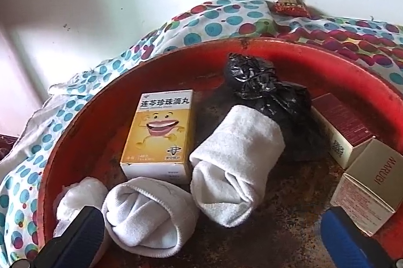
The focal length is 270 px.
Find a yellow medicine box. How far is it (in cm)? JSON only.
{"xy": [161, 134], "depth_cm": 21.4}
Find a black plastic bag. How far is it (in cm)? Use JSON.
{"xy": [267, 90], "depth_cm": 20.6}
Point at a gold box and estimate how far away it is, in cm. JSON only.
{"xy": [375, 182], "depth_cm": 14.6}
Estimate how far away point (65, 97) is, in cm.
57.5
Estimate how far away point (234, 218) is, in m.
0.159
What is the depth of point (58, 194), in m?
0.184
